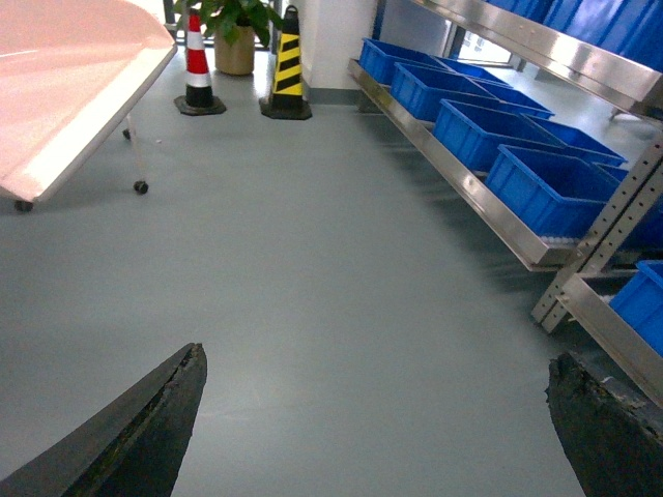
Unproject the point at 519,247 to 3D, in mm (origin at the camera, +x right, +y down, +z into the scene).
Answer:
(639, -29, 1449)

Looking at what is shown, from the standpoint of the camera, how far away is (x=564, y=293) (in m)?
1.351

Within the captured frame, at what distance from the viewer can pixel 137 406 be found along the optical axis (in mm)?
77

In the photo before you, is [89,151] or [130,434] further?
[89,151]

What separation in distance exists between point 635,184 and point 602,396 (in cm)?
140.7

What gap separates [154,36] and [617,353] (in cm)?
132.2

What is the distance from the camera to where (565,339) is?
1.589 meters

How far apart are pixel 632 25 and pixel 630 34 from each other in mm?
20

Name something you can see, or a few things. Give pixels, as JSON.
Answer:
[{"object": "potted plant", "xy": [236, 31]}]

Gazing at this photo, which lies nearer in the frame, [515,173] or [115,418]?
[115,418]

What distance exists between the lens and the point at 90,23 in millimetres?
309

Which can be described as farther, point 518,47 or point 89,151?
point 518,47

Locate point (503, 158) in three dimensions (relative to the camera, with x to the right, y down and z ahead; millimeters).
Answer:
(630, -368, 1560)

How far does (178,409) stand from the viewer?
85mm

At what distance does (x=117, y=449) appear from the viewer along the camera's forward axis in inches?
2.66

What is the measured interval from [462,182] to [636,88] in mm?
728

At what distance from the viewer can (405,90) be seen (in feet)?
7.077

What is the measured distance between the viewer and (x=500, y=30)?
1.432 meters
